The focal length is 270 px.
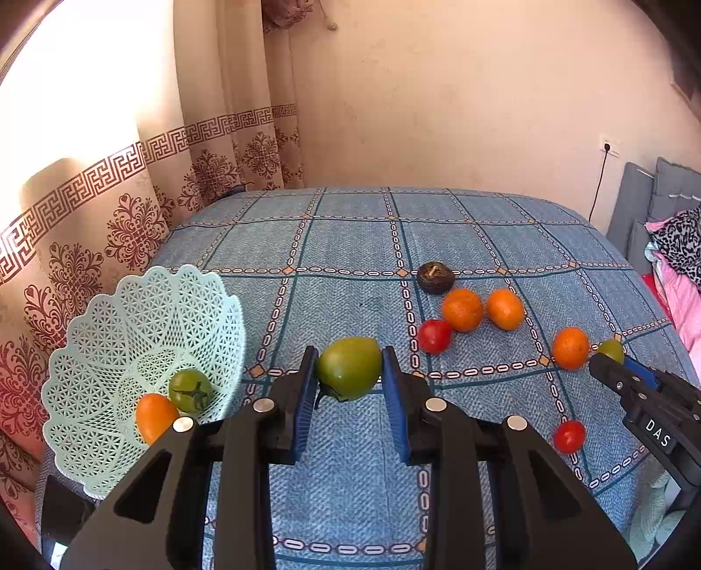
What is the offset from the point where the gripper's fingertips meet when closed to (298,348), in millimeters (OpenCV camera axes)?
(-40, 16, 89)

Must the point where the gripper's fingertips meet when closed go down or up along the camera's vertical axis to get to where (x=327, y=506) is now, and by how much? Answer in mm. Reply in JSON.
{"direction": "down", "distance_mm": 100}

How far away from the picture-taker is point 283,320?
0.804ft

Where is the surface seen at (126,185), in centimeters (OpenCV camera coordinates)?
(-33.6, -15.5, 28.6)

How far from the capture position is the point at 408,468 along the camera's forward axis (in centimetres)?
14.3

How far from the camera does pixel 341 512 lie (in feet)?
0.402

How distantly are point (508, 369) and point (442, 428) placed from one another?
0.555 ft

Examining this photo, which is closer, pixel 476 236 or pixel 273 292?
pixel 273 292

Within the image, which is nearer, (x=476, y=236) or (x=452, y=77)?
(x=476, y=236)

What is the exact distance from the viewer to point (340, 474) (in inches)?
5.64

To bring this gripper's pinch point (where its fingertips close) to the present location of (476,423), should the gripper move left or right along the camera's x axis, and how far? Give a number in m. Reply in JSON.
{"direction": "right", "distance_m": 0.041}

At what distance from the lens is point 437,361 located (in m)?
0.207

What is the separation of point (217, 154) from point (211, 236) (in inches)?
11.34

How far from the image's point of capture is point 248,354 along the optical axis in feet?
0.707

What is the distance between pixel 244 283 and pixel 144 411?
0.592 feet

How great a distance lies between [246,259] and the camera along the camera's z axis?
0.318 meters

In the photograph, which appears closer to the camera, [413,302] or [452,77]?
[413,302]

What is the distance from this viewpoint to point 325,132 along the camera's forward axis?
96.8 centimetres

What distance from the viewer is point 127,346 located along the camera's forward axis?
20.1 centimetres

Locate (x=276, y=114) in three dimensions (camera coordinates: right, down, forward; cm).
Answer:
(-27.1, -66.5, 85.8)

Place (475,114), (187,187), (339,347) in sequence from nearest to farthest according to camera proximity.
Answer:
(339,347) → (187,187) → (475,114)

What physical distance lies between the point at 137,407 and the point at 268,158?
731mm

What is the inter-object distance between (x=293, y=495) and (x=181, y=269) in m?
0.212

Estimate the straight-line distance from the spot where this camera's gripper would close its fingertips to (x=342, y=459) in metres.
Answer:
0.081

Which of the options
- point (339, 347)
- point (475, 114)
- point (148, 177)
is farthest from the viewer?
point (475, 114)

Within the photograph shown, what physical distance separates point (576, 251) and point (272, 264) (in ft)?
1.436

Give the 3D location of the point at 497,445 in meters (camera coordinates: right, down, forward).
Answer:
(0.045, 0.048, 0.062)
